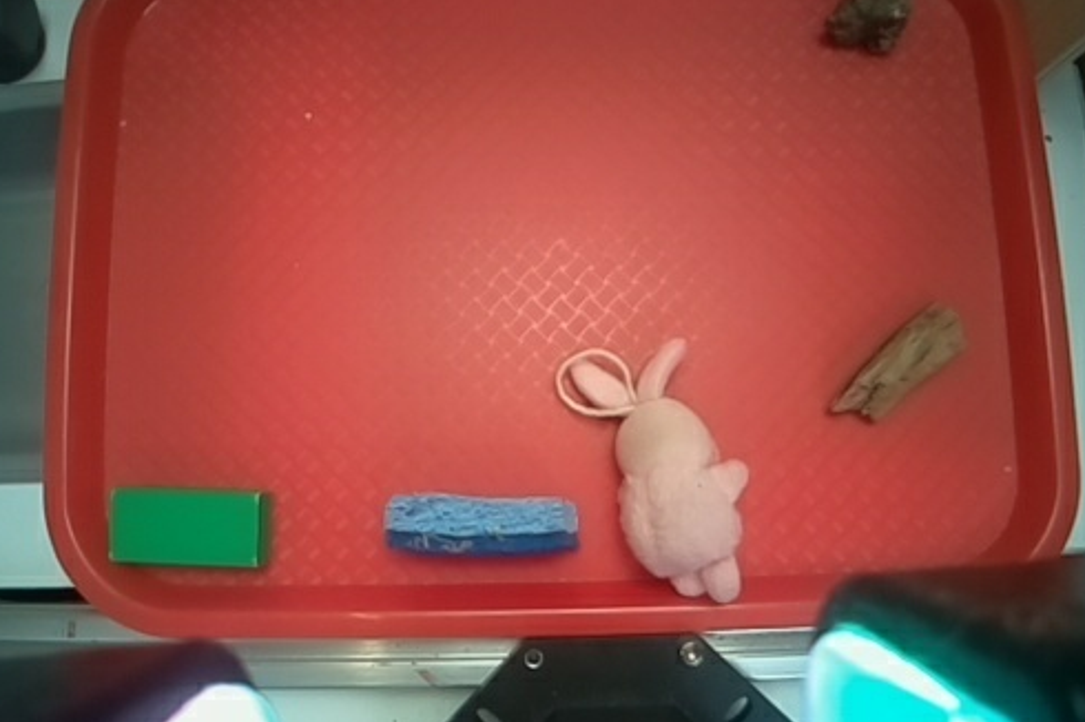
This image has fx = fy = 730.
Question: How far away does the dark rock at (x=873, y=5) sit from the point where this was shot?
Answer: ~30.6 cm

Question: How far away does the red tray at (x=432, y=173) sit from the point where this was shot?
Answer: ~31.5 cm

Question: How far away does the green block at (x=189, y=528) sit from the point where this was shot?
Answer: ~29.1 cm

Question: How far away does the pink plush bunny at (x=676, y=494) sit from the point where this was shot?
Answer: ~27.9 cm

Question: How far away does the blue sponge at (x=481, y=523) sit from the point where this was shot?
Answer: ~28.2 cm

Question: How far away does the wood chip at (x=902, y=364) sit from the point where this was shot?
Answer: ~30.2 cm

